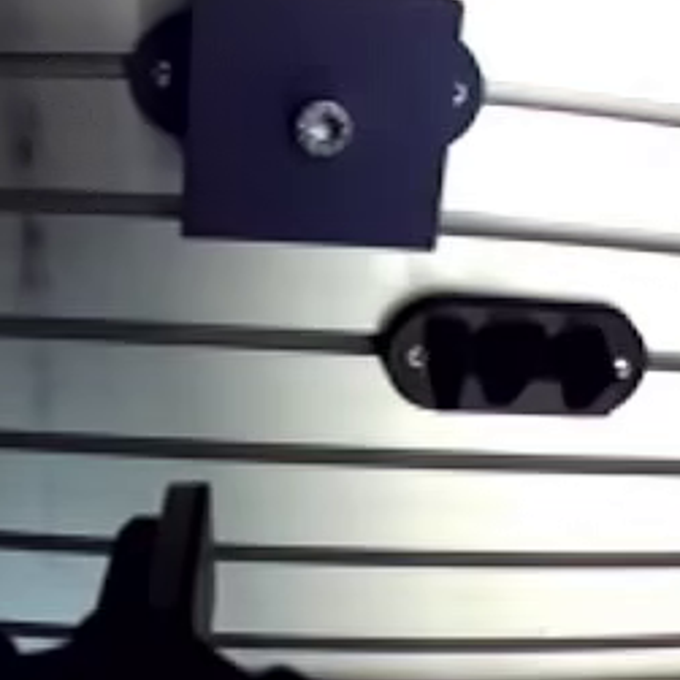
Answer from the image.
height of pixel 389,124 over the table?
It's 7.1 cm up.
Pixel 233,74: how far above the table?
Its height is 7.2 cm.
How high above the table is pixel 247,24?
It's 7.1 cm up.
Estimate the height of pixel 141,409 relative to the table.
Its height is 0.0 cm.
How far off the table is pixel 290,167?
Its height is 7.1 cm.
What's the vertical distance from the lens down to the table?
The camera is at 35.4 cm.
